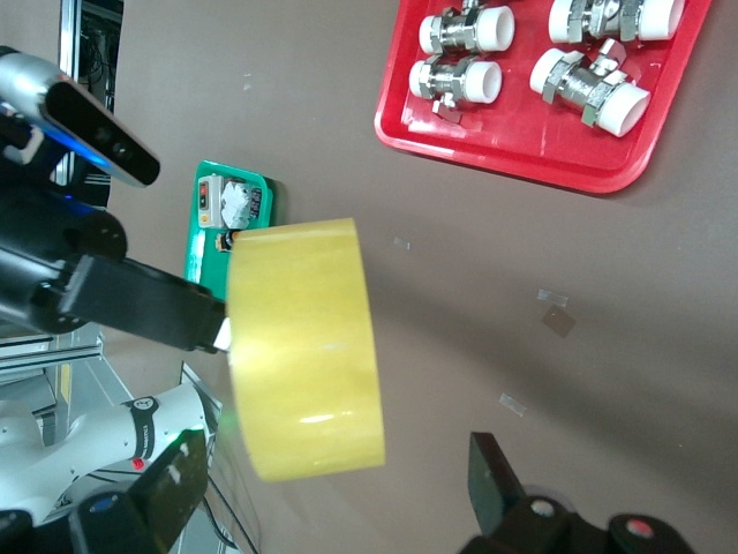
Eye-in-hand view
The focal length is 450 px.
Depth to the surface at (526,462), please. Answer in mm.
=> 496
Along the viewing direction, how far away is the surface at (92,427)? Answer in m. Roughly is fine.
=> 0.84
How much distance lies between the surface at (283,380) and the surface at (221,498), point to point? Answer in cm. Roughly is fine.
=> 94
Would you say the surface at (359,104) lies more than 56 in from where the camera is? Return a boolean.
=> False
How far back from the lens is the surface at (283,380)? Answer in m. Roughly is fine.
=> 0.17
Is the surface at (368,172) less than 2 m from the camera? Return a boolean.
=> True
